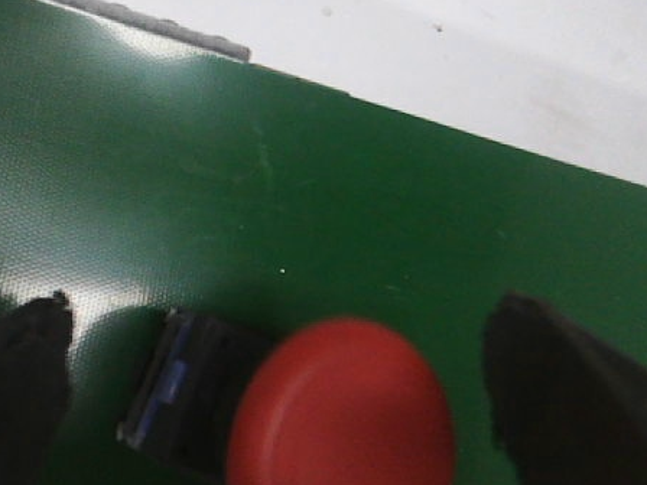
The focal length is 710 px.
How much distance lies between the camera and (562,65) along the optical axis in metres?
0.337

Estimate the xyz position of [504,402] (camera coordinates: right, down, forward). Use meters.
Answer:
(0.028, 0.024, 0.113)

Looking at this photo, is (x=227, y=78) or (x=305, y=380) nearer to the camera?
(x=305, y=380)

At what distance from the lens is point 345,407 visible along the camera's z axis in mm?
120

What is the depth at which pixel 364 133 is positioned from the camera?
0.663 feet

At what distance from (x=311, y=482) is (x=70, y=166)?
0.094 metres

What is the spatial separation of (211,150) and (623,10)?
0.891ft

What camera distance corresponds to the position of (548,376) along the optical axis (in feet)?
0.331

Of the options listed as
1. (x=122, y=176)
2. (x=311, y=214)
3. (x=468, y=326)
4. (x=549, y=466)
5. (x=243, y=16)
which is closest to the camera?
(x=549, y=466)

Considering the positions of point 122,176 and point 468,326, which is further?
point 468,326

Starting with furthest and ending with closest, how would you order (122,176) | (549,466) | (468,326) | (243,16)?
(243,16) > (468,326) > (122,176) > (549,466)

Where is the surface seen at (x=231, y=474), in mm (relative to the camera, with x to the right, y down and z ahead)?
(-15, 36, 115)

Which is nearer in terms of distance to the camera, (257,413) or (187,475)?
(257,413)

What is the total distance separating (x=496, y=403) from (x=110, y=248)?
96mm

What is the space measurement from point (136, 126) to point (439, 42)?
0.174 m

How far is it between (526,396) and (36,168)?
0.383 feet

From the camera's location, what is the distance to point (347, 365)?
122mm

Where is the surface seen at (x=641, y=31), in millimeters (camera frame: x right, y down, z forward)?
(162, -108, 366)

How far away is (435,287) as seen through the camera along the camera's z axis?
0.689ft

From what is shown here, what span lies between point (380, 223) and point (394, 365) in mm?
81

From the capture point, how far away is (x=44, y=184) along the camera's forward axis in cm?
16.2

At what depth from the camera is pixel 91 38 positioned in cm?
16.8

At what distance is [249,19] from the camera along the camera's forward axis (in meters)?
0.264
